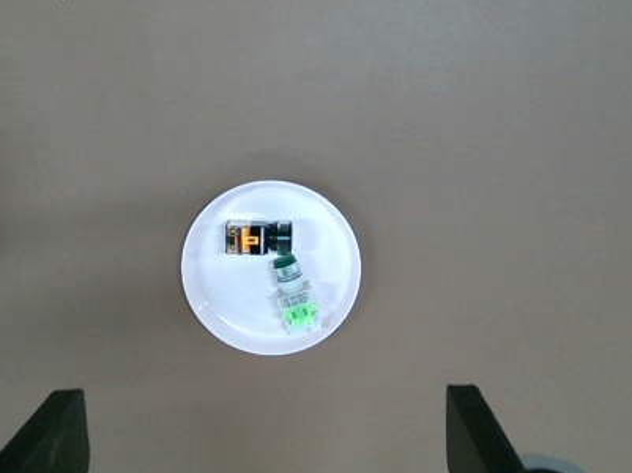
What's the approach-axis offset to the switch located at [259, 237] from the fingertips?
around 439 mm
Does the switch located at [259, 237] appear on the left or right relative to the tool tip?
left
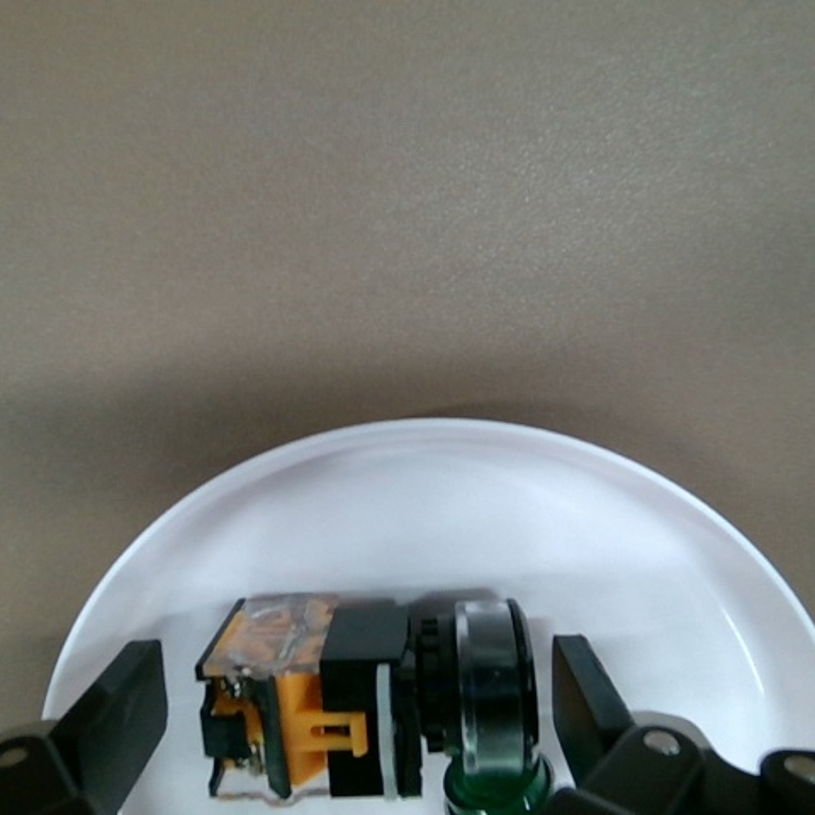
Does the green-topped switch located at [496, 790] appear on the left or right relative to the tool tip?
right
